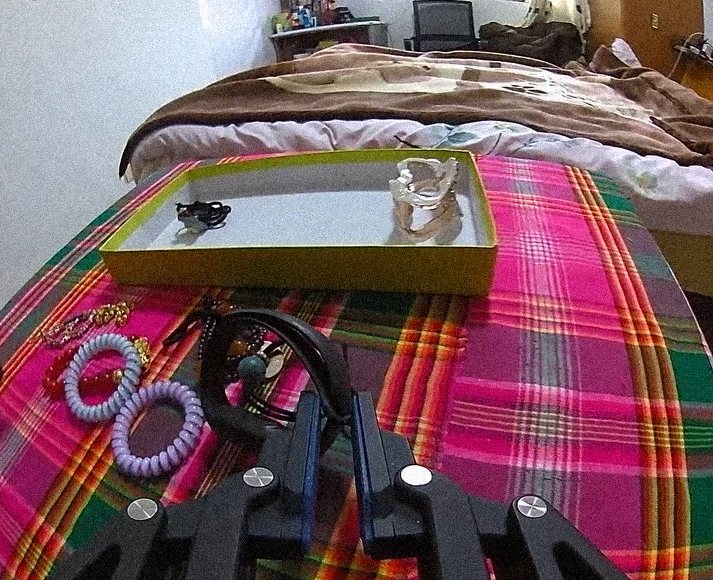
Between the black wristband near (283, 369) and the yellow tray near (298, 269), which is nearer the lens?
The black wristband
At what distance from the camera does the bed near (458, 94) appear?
About 80.4 cm
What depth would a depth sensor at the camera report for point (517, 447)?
About 13.8 cm
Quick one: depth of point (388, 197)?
About 30.8 cm
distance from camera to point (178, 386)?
About 17.0 cm
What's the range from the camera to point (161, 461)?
About 13.7 cm
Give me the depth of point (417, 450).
About 14.3 cm
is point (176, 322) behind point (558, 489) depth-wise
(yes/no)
Yes
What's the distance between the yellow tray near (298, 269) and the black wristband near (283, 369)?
About 6.2 cm
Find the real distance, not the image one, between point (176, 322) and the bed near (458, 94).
About 84.8 cm
